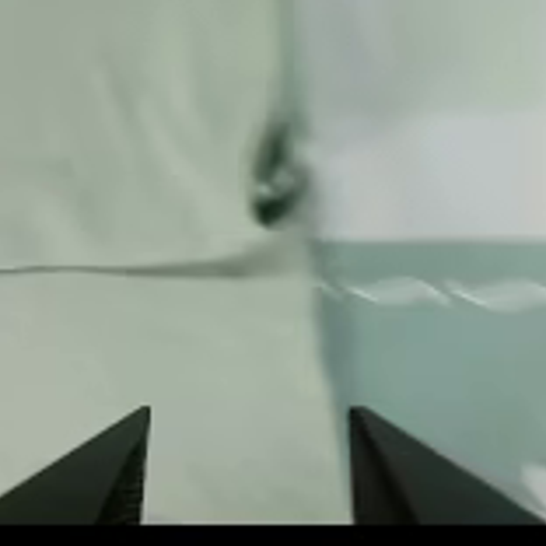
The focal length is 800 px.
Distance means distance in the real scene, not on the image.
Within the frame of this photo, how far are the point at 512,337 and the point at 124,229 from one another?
143mm

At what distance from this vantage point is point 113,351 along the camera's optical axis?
0.341 meters

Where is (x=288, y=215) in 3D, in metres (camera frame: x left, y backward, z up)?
(-0.005, -0.266, 0.019)

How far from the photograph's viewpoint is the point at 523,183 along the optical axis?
23.0cm

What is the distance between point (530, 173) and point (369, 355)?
0.299ft

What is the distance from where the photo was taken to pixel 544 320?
254mm

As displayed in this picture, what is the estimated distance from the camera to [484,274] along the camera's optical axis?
0.252 metres

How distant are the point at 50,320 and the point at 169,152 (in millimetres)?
116

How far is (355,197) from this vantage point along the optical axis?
252mm

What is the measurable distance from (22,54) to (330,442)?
0.186 meters

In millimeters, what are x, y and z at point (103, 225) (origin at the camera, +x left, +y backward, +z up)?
(64, -301, 18)

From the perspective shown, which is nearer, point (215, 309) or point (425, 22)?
point (425, 22)

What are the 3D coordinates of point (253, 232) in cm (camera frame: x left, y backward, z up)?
(0.7, -27.6, 1.4)

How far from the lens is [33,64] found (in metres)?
0.270

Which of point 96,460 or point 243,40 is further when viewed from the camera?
point 243,40

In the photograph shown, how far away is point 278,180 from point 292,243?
0.079 feet

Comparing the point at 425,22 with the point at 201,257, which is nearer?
the point at 425,22

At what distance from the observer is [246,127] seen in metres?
0.252

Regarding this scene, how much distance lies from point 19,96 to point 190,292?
0.094 meters

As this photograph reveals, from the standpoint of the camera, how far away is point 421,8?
210mm

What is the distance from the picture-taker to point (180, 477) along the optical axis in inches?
14.65
